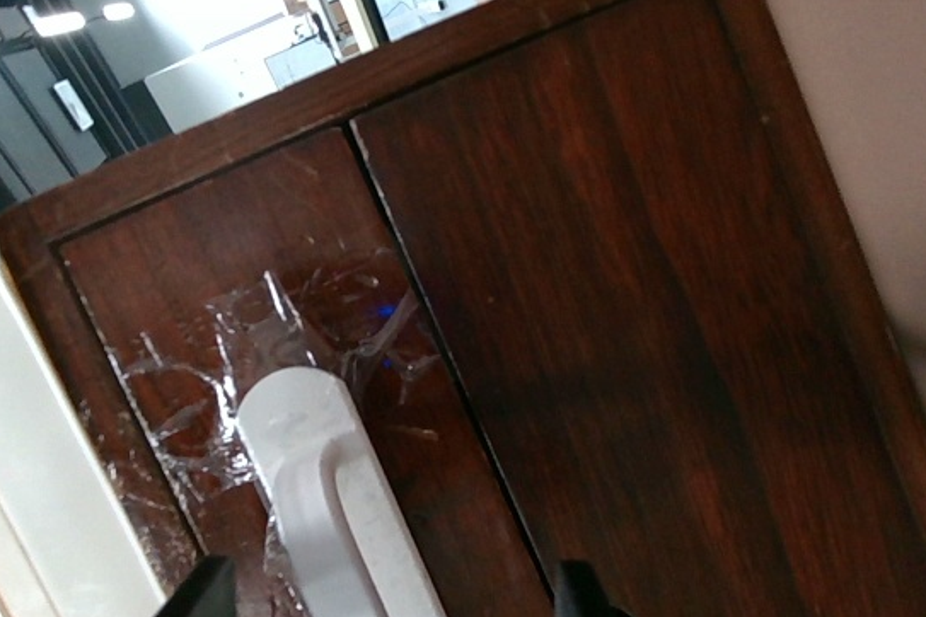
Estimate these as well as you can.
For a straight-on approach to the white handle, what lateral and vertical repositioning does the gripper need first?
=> left: 0.6cm; down: 0.0cm
